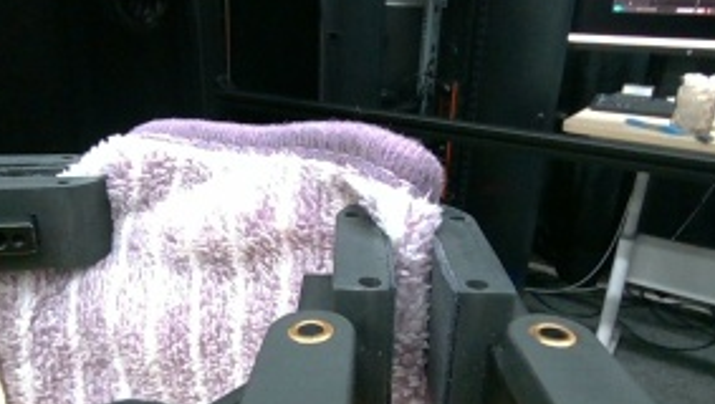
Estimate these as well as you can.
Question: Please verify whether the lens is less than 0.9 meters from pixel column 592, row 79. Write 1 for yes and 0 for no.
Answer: 0

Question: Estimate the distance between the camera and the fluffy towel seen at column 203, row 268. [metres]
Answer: 0.12

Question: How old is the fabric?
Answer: Can't tell from the photo.

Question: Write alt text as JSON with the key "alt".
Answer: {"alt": "Black robot grippers holding a fuzzy purple and white striped cloth, with a desk in the background"}

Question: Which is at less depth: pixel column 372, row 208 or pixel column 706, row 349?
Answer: pixel column 372, row 208

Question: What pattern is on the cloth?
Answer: Stripes

